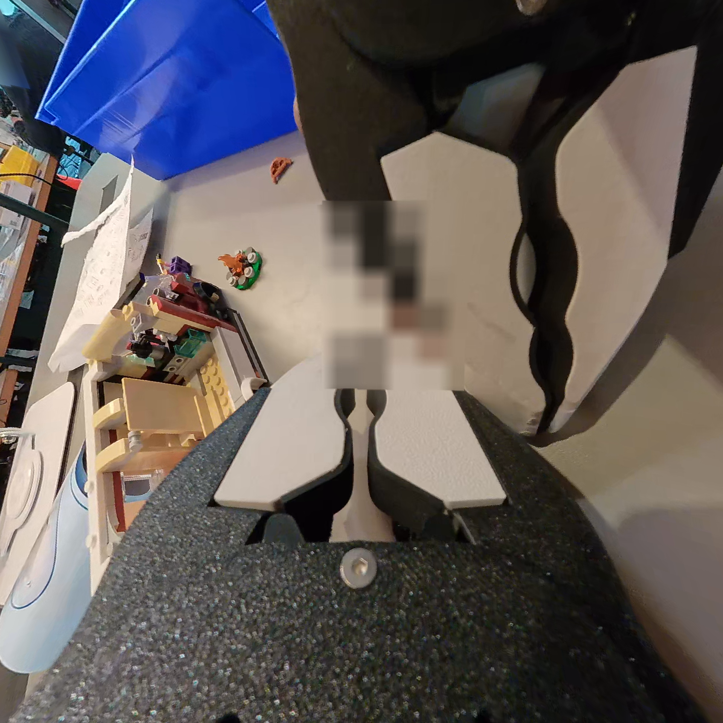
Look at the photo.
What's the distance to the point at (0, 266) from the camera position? 153.5 centimeters
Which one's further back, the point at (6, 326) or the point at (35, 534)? the point at (6, 326)
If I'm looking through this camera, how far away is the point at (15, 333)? 127.4 centimeters
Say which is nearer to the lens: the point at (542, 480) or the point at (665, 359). the point at (542, 480)
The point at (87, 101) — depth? 25.1 centimeters
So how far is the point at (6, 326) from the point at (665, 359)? 191.5 centimeters
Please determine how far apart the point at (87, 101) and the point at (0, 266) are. 207.0 centimeters
